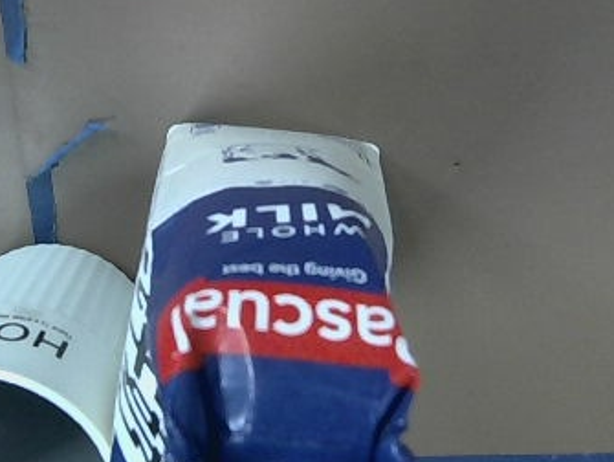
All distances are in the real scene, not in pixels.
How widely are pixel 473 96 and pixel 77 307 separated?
0.501 ft

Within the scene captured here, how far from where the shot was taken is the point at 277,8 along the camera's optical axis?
28.7 cm

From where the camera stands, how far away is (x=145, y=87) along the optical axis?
0.295 meters

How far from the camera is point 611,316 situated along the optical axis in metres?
0.334

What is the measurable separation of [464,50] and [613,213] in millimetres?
82

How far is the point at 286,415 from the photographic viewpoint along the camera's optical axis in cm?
14.2

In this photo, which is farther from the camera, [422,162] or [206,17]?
[422,162]

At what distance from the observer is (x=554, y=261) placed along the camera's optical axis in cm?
32.5

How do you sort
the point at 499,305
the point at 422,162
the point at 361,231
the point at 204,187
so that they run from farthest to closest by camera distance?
the point at 499,305, the point at 422,162, the point at 204,187, the point at 361,231

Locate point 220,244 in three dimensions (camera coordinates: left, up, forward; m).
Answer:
(0.017, -0.003, 0.167)

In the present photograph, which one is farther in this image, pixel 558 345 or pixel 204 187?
pixel 558 345

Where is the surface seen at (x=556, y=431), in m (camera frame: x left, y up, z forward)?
(-0.098, -0.080, 0.352)

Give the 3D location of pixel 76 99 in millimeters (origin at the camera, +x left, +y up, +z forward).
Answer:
(82, 47, 296)

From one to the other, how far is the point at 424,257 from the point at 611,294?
0.071 metres

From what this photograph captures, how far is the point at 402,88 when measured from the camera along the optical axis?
0.299 m

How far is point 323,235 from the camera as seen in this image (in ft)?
0.562

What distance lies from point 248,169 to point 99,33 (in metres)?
0.107

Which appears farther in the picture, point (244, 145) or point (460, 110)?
point (460, 110)

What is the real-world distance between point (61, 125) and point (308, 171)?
0.413ft

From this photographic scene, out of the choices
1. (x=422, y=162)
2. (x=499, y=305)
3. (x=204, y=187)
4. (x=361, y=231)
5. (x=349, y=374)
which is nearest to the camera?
(x=349, y=374)

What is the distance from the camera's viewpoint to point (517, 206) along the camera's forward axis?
1.038 feet

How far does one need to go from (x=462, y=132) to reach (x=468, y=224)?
0.114ft

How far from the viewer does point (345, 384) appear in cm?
14.5
